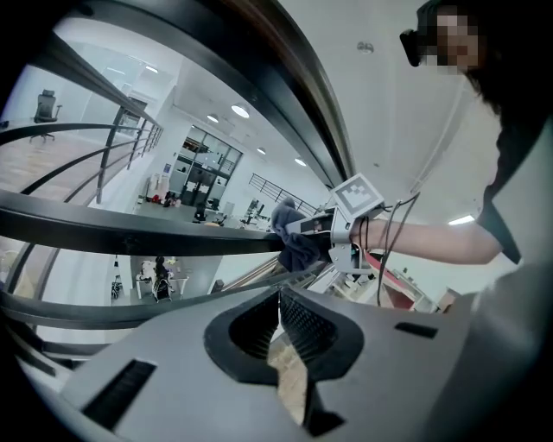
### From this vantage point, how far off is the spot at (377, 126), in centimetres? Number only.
251.8

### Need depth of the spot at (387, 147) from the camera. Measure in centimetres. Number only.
291.1

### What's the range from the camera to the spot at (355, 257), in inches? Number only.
8.2

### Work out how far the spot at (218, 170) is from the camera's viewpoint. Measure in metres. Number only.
7.612

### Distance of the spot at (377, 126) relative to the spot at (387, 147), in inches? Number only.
31.7

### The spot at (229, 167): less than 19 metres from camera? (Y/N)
Y

